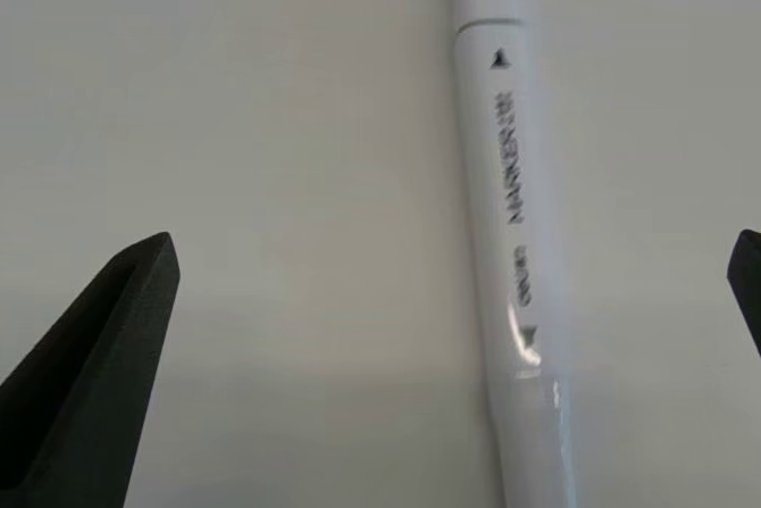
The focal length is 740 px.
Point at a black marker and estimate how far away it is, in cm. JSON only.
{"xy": [508, 221], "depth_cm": 17.2}
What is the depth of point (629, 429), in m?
0.176
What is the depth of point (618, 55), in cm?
19.7
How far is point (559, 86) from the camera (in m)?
0.193
